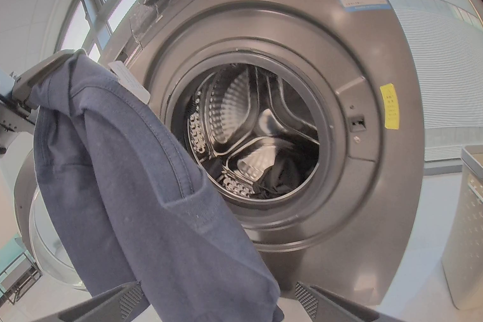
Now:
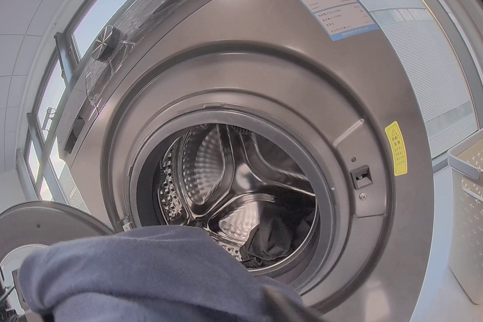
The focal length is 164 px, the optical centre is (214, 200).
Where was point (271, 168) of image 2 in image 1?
[294, 117]
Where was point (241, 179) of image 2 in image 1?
[264, 123]
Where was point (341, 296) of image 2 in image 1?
[330, 231]
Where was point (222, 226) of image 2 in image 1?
[240, 166]
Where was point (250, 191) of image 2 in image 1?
[270, 135]
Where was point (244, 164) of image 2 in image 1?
[268, 110]
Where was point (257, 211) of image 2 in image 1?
[273, 153]
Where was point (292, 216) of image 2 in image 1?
[305, 163]
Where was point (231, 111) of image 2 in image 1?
[257, 55]
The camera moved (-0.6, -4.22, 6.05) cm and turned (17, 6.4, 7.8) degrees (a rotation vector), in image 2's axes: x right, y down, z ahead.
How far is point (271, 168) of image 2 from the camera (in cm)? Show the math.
Match in image 1: (294, 117)
Lens distortion: too large to triangulate
Depth by eye: about 44.0 cm
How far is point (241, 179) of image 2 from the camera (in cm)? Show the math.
Match in image 1: (264, 123)
Lens distortion: too large to triangulate
Depth by eye: about 48.1 cm
